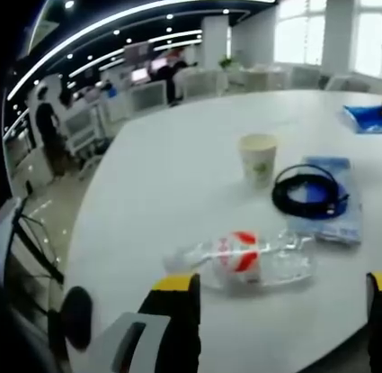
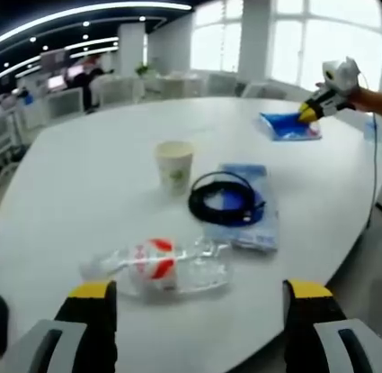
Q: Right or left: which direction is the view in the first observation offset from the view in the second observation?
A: left
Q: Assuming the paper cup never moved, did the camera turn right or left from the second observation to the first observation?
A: left
